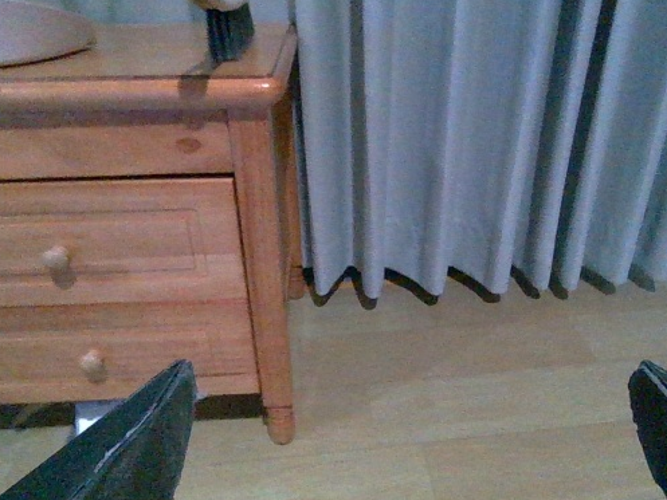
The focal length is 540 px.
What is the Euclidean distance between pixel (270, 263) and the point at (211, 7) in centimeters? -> I'd say 26.8 centimeters.
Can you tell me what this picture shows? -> It shows a wooden chest of drawers beside long grey-blue curtains on a light wood-look floor, with dark gripper fingers at the lower edges.
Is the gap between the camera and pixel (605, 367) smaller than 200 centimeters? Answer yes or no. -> yes
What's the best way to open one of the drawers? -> Grip its round knob and pull it straight out gently.
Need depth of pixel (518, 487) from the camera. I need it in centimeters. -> It's roughly 70.7 centimeters from the lens.
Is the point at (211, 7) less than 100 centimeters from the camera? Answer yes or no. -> yes
